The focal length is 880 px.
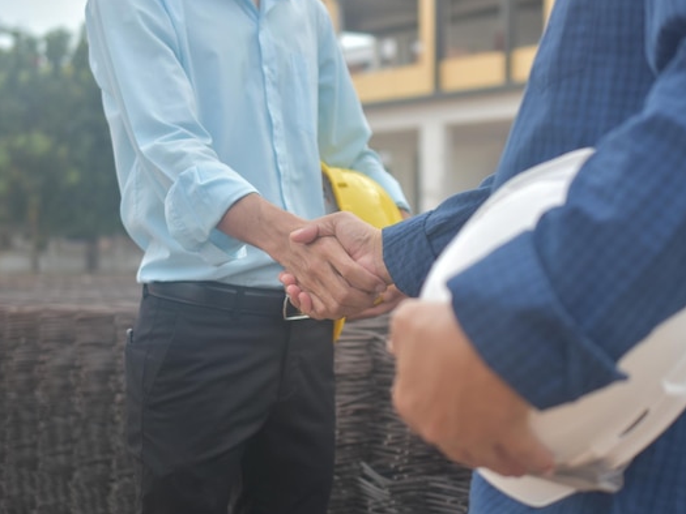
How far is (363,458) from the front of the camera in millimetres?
2742

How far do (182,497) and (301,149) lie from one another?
2.79 feet

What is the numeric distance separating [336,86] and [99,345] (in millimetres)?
1217

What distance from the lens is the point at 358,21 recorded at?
22.3 metres

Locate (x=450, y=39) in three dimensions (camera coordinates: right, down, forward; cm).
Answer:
(258, -524, 2117)

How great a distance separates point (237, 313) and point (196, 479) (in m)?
0.37

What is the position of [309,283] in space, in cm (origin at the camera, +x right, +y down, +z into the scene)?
(-7, 5, 174)

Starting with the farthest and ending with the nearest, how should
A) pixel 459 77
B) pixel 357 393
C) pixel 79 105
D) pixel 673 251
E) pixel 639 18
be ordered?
pixel 79 105 → pixel 459 77 → pixel 357 393 → pixel 639 18 → pixel 673 251

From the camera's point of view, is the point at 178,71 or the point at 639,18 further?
the point at 178,71

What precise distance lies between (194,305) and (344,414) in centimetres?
88

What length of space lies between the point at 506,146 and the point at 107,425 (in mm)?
2219

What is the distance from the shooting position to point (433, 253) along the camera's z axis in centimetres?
138

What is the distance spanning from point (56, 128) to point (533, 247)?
82.2ft

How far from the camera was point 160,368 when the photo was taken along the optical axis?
1.94 m

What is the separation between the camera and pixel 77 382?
9.78 ft

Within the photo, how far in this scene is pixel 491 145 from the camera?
22.7 m

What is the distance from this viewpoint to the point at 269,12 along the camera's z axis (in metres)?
2.12

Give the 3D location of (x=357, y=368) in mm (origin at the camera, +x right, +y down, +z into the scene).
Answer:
(44, 339, 2670)

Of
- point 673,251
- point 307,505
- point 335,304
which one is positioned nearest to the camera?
point 673,251

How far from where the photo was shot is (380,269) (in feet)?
5.24

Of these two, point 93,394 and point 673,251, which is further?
point 93,394

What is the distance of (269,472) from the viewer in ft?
6.97

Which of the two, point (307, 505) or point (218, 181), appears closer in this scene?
point (218, 181)
